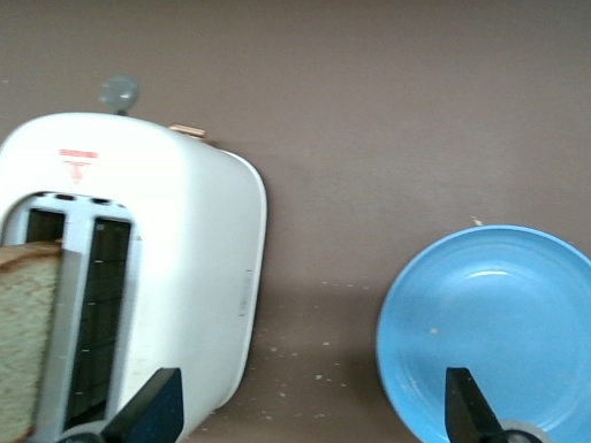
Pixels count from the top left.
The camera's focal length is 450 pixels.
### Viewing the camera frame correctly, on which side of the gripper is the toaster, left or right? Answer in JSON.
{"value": "left"}

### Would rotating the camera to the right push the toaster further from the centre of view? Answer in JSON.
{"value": "yes"}

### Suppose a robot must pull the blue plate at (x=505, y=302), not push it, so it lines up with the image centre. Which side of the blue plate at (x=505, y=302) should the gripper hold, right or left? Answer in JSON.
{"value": "left"}

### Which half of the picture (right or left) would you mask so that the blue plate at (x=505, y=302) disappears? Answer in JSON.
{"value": "right"}

